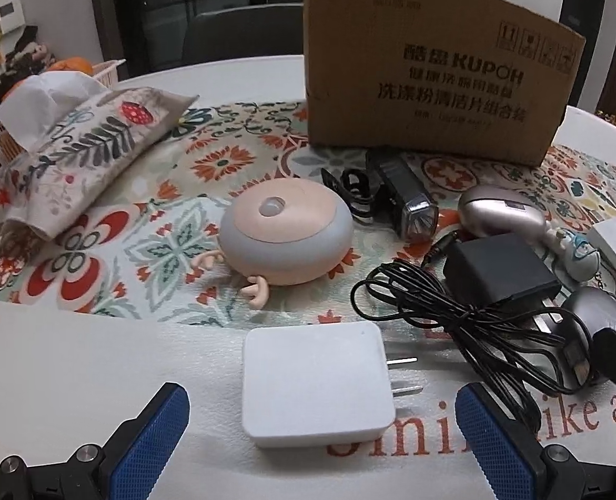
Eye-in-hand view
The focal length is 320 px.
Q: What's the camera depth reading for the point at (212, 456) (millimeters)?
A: Roughly 107 millimetres from the viewpoint.
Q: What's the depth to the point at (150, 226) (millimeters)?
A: I'd estimate 203 millimetres.
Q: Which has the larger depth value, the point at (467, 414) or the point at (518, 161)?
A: My answer is the point at (518, 161).
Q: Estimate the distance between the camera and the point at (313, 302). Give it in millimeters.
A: 158 millimetres, roughly.
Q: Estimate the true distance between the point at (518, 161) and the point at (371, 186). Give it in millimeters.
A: Best guess: 177 millimetres.
